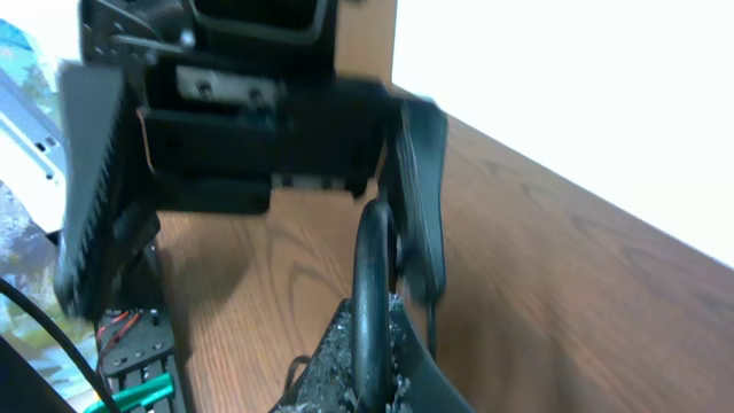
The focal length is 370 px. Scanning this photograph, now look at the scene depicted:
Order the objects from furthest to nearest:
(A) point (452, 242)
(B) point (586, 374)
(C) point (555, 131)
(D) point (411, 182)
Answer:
(C) point (555, 131) > (A) point (452, 242) > (B) point (586, 374) > (D) point (411, 182)

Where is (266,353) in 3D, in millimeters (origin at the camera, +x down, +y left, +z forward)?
(173, 112, 429)

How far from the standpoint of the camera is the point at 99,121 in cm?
11.3

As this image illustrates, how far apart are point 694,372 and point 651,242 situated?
0.768 feet

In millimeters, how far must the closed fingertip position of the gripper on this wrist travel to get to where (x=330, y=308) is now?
401

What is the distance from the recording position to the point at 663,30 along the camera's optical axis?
1.791 ft

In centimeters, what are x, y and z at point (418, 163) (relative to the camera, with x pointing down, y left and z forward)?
(-1.5, -2.0, 13.7)

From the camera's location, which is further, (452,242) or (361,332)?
(452,242)

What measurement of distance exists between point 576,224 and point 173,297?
63.4cm

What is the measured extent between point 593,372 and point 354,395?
0.465 m

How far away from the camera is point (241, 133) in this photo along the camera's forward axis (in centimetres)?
15.5

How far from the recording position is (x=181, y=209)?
0.163 metres

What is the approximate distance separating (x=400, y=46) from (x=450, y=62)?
0.211 meters

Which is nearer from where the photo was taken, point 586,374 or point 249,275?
point 586,374

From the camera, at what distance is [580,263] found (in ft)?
1.813

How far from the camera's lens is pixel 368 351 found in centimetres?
6.7

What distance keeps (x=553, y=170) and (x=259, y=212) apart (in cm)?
73.7

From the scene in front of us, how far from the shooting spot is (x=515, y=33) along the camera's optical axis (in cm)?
75.4

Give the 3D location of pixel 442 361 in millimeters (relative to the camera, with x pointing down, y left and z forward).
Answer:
(179, -89, 423)

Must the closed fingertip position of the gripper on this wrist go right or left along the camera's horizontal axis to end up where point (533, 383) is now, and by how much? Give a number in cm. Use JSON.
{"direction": "right", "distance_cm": 18.6}

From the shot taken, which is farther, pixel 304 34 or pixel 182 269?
pixel 182 269

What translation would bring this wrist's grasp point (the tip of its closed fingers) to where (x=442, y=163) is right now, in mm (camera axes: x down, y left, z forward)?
(-50, -30, 46)

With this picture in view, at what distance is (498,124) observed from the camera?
0.851 metres

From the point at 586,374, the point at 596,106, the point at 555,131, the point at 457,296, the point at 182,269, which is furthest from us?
the point at 555,131

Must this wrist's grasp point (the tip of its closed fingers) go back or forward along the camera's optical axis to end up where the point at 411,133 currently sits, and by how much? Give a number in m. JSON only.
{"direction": "forward", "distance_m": 0.050}

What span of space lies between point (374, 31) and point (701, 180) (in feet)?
2.698

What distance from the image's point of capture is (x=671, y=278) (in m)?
0.532
